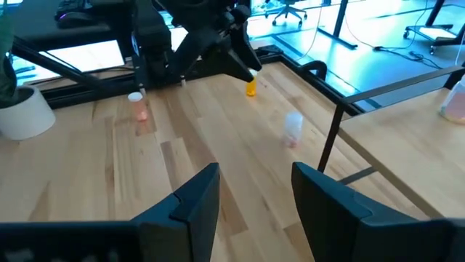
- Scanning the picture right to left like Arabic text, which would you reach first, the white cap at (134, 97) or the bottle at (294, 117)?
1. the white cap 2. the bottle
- 2.
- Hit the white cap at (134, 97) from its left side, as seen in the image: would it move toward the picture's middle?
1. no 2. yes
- 2.
